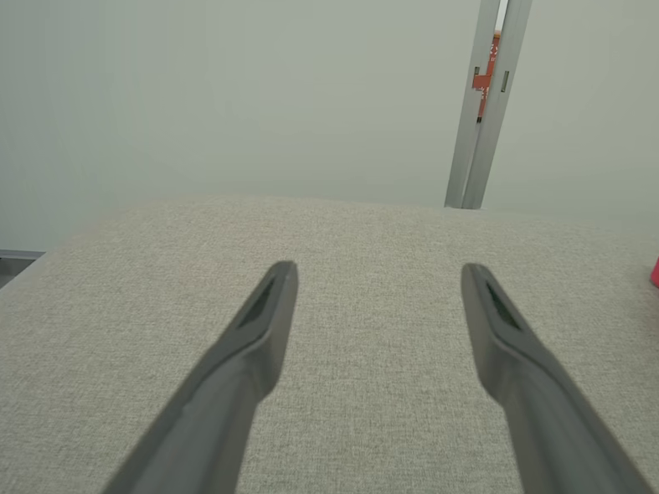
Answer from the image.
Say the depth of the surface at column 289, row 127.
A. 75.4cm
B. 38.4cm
A
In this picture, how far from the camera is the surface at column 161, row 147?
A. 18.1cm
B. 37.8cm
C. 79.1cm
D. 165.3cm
C
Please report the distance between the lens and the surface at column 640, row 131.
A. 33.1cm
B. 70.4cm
B
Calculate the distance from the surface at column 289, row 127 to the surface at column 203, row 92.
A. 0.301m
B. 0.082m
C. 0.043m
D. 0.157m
D
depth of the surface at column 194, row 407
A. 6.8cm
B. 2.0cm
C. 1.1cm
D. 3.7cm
A
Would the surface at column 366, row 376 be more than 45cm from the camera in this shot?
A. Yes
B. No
B
